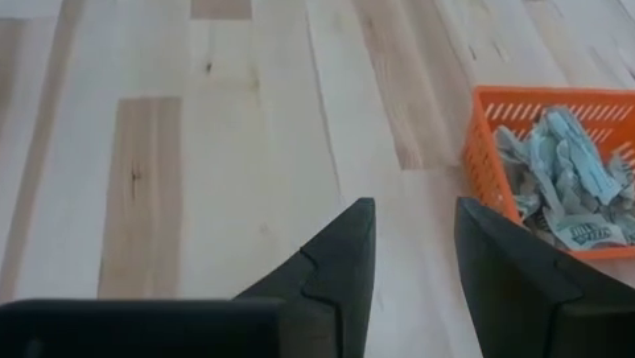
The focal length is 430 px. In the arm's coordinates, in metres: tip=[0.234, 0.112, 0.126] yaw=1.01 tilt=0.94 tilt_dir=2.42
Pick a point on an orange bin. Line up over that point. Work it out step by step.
Orange bin: at (630, 119)
Going straight down, the gripper lands at: (337, 317)
Gap right in the picture: about 0.207 m
Gap up in the picture: about 0.139 m
Picture right, in the arm's axes = (cos(yaw), sin(yaw)) = (cos(1.01), sin(1.01)) = (0.532, 0.847)
Picture up, in the arm's axes = (-sin(yaw), cos(yaw)) = (-0.847, 0.532)
Move = gap right * picture right + gap up * picture up = 0.207 * (0.532, 0.847) + 0.139 * (-0.847, 0.532) = (-0.008, 0.249) m
New position = tip + move = (0.234, 0.112) + (-0.008, 0.249) = (0.226, 0.361) m
Length of the move = sqrt((-0.008)^2 + 0.249^2) = 0.249 m
Lined up before moving (within 0.02 m)? 0.249 >= 0.02, so no
